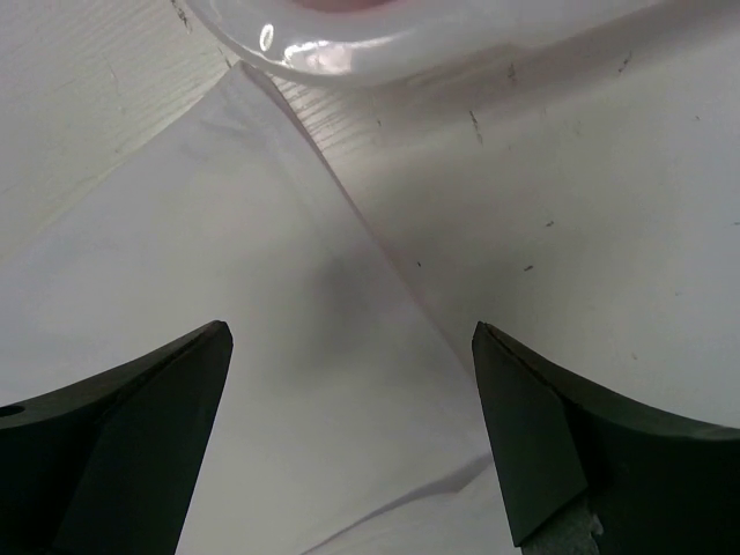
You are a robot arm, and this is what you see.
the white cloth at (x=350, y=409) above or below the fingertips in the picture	below
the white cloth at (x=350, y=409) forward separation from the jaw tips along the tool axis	1.7 cm
